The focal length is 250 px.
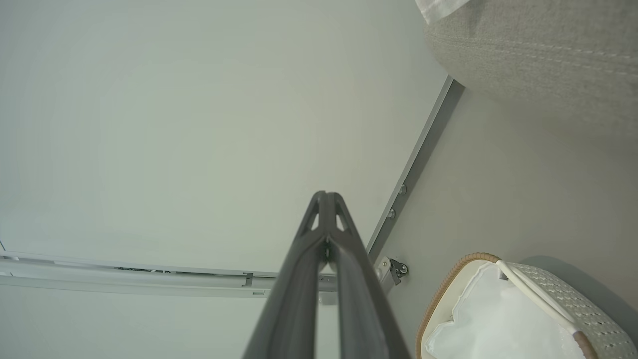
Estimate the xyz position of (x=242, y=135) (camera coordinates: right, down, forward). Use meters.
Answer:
(-0.194, -0.111, 0.625)

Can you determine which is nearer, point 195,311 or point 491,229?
point 491,229

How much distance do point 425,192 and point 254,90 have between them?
0.568 meters

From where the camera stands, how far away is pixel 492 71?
224mm

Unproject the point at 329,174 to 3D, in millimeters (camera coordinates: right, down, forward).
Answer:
(32, -14, 721)

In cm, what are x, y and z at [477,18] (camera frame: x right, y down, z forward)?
(14.1, -14.3, 21.0)

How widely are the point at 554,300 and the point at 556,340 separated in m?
0.111

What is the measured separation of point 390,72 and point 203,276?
33.63 inches

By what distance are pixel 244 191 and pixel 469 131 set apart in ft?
2.053

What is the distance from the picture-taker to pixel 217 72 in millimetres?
541

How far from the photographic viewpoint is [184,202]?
27.20 inches

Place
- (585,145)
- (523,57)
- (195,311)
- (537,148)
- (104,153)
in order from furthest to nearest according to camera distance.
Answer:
(195,311) > (104,153) > (537,148) > (585,145) > (523,57)

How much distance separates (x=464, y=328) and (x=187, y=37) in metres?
0.793

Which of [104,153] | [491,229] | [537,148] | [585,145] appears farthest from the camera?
[104,153]

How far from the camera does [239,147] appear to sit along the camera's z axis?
0.638m

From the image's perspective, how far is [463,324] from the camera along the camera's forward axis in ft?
1.475

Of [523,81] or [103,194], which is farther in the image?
[103,194]

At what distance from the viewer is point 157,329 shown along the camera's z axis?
631 millimetres

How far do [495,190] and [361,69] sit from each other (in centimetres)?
40.8

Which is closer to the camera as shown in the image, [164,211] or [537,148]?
[537,148]

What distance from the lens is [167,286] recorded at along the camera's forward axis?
2.383 ft

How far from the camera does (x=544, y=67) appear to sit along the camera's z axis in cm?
16.7

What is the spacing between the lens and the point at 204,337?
0.639 m
